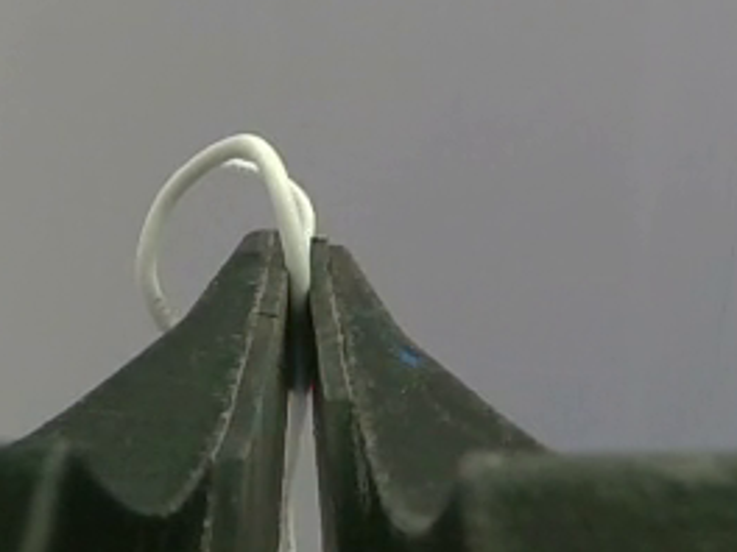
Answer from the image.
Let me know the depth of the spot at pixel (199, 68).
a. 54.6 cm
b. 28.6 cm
a. 54.6 cm
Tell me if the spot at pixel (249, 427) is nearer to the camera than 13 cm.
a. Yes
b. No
a. Yes
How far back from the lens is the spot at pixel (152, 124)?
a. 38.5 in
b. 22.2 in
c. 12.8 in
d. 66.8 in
b. 22.2 in
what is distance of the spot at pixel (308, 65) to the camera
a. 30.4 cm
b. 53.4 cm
b. 53.4 cm
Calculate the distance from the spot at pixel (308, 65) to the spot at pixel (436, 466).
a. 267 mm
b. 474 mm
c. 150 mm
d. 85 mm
b. 474 mm
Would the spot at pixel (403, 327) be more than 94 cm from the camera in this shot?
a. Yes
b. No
b. No
